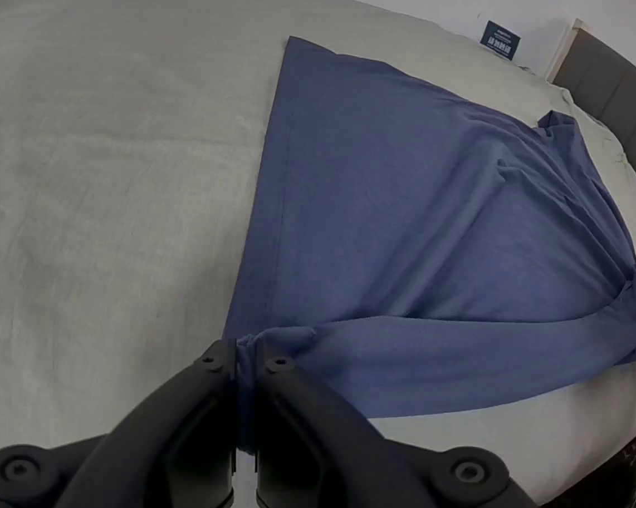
> Okay, how far behind pixel <117, 313> does pixel <40, 154> sit?
(A) 10.5 cm
(B) 5.3 cm
(C) 1.3 cm
(D) 2.7 cm
(D)
> What depth does the camera see pixel <392, 26> at?
(A) 439.5 cm
(B) 63.5 cm
(C) 121.0 cm
(D) 230.6 cm
(B)
> How far away from the viewer does pixel <14, 388> sit?
(A) 21.1 cm
(B) 45.7 cm
(C) 9.7 cm
(D) 4.5 cm
(C)
> Estimate depth: pixel <94, 95>.
(A) 21.5 cm
(B) 10.8 cm
(C) 42.6 cm
(A)
> Which is nearer to us in this shot, pixel <315, 61> or pixel <35, 363>?
(A) pixel <35, 363>
(B) pixel <315, 61>
(A)
